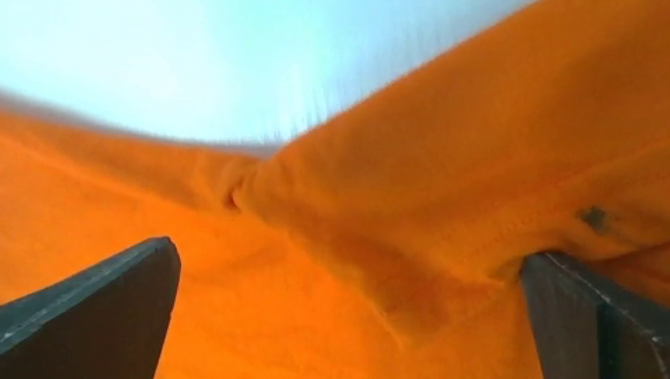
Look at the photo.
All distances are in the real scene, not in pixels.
The straight-line distance between pixel 228,27 and pixel 150,110 is 46 mm.
The straight-line distance between pixel 278,347 and pixel 437,49 is 112 mm.
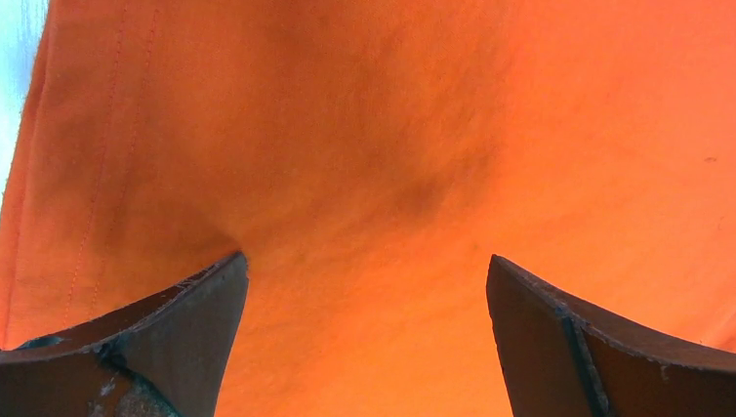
The straight-line distance between pixel 355,134 and pixel 95,312 is 104 mm.
The straight-line distance between pixel 534,77 and pixel 369,238 is 90 mm.
